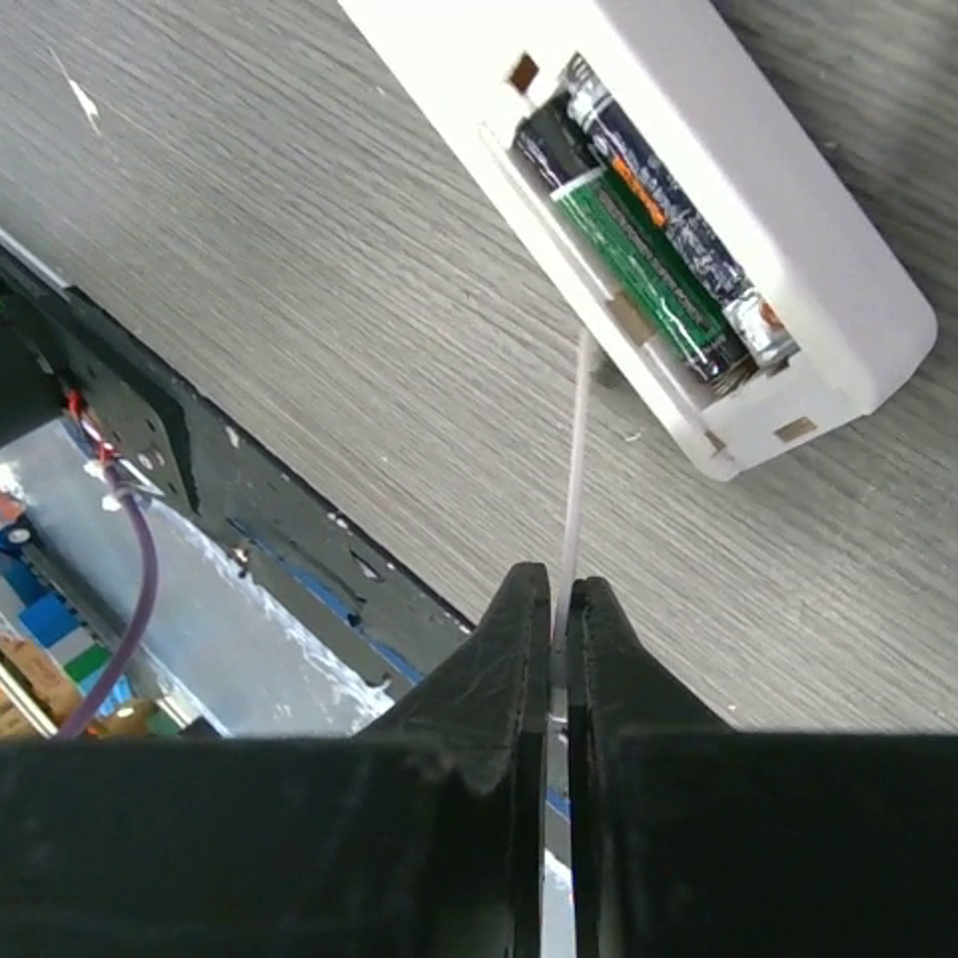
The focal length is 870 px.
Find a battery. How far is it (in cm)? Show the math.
Position in the image: (621, 148)
Edges: (564, 73), (783, 358)
Size in pixels = √((783 - 564)² + (358 - 73)²) = 359 px
Real size ≈ 4.4 cm
Depth = focal length · real size / size in pixels = 870 · 4.4 / 359 = 10.7 cm
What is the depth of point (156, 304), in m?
0.289
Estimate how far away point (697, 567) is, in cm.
17.8
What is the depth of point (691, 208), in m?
0.106
